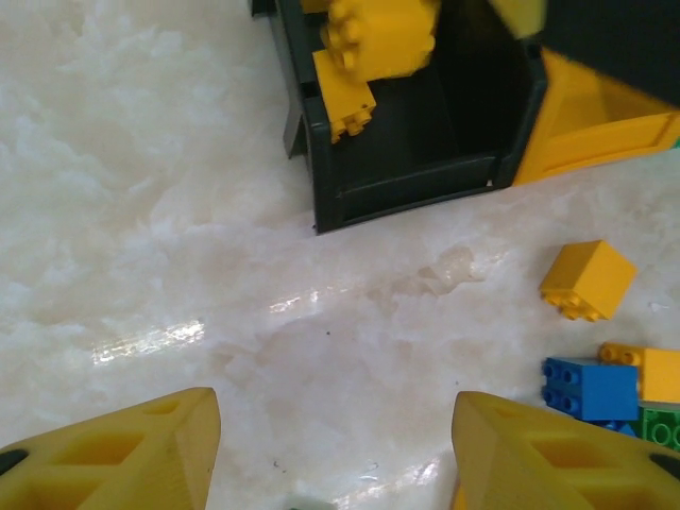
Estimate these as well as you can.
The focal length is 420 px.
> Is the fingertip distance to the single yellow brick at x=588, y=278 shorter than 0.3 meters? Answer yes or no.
yes
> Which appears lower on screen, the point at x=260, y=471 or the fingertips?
the point at x=260, y=471
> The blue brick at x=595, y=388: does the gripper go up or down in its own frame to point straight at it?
down
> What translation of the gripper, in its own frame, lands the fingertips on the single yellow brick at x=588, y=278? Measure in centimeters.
right 15.2 centimeters, then down 4.9 centimeters, then forward 15.2 centimeters
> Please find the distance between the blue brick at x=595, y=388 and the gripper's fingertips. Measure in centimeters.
22.0 centimeters
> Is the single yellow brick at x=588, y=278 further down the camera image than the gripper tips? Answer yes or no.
no
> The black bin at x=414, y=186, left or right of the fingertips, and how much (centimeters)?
right 4.2 centimeters
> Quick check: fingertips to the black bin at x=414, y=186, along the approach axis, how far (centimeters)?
14.9 centimeters
